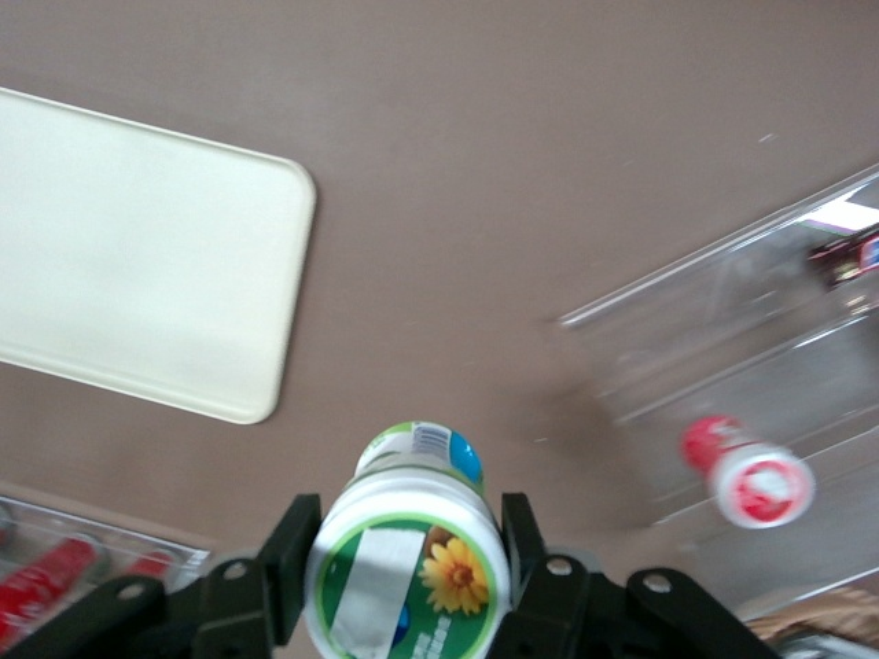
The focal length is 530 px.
**Can I get the width of the sunflower, in cm? Digits only.**
1.5

